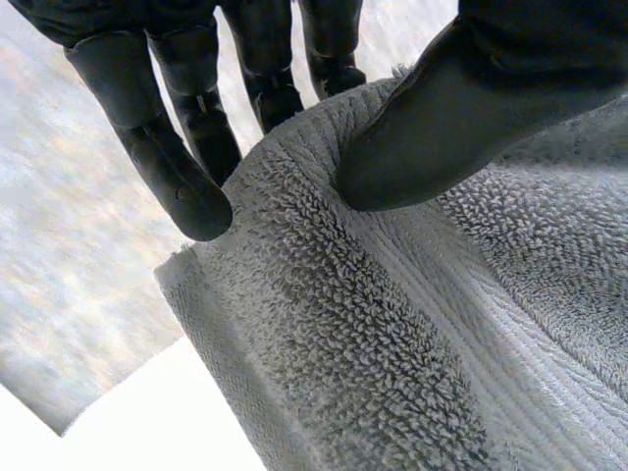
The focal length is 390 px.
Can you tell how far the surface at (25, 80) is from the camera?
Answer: about 48.1 centimetres
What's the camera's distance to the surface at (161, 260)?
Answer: about 57.9 centimetres
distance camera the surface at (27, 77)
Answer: about 48.1 centimetres
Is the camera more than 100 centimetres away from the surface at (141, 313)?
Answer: no
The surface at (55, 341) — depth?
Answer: about 54.2 centimetres
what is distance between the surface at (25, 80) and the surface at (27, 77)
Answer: about 0.6 centimetres
